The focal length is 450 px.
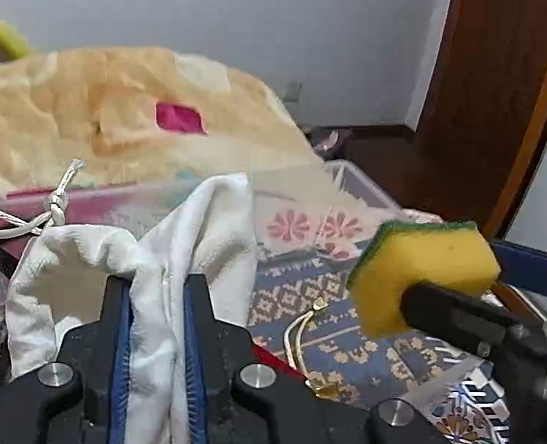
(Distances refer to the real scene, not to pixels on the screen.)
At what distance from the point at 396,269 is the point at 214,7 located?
1589mm

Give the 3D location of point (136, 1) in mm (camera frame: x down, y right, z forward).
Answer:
(-753, -439, 1349)

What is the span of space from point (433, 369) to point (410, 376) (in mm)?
22

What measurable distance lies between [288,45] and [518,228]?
3.814 feet

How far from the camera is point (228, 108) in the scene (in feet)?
2.621

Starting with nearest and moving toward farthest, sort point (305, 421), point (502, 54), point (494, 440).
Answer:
point (305, 421) < point (494, 440) < point (502, 54)

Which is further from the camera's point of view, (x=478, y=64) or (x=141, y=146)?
(x=478, y=64)

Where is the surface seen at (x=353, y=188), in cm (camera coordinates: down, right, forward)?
(-2.1, 5.3, 29.3)

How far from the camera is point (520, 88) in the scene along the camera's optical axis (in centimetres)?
178.9

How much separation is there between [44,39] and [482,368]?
58.78 inches

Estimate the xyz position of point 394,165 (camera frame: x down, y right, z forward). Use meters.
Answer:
(-0.272, 0.626, 2.240)

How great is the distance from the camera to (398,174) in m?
2.186

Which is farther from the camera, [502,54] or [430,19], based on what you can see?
[430,19]

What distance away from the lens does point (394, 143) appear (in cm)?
241.5

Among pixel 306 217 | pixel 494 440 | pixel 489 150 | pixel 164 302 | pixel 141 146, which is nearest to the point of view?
pixel 164 302

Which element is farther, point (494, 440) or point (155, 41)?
point (155, 41)

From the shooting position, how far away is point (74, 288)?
4.44 inches

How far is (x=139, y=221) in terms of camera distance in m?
0.231

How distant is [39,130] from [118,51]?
0.227m

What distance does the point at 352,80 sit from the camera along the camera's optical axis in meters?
2.095

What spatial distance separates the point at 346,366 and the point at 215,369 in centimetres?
19.0

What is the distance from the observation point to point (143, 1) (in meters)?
1.362

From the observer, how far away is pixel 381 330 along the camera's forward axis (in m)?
0.174
